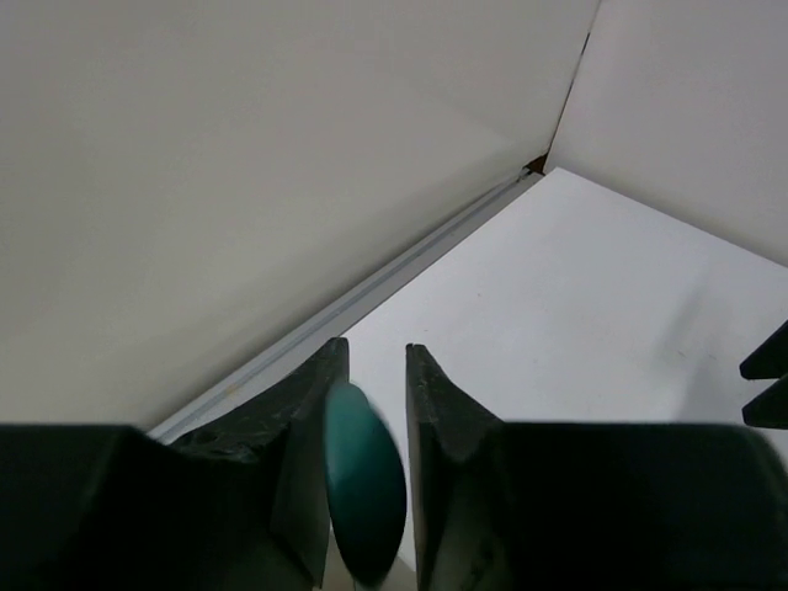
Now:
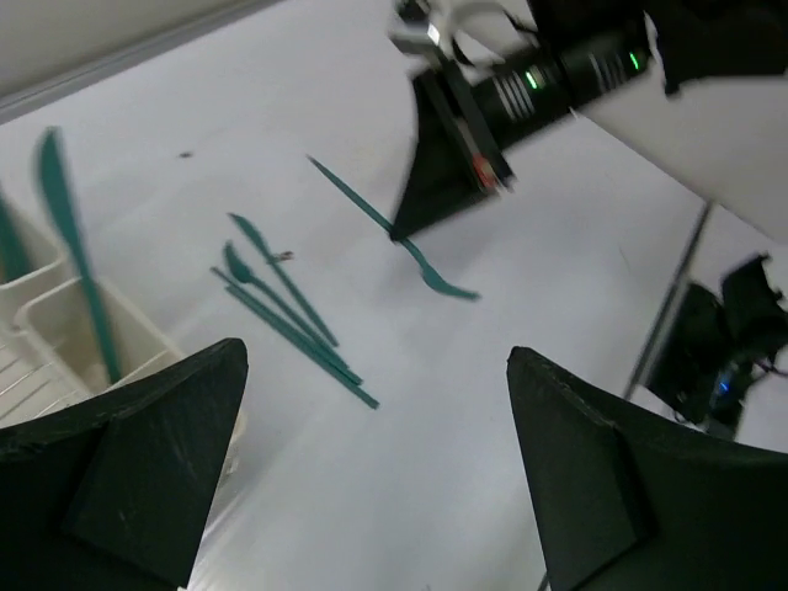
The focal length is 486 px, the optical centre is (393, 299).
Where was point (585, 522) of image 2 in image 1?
on the gripper
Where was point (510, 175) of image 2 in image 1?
out of view
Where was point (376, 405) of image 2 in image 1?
out of view
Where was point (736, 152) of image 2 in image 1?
out of view
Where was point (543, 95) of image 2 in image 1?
moved
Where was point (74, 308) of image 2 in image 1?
out of view
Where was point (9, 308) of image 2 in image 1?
out of view
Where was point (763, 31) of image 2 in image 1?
moved
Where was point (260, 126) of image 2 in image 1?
[525, 359]
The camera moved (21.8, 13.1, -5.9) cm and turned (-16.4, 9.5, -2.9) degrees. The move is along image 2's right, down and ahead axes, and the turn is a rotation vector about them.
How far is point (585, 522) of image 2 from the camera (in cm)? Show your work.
Match in image 1: it moves with the camera, so can't triangulate
Estimated depth ≈ 8.9 cm
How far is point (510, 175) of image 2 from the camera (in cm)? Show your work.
Match in image 1: out of view, so can't triangulate
Estimated depth ≈ 33.1 cm
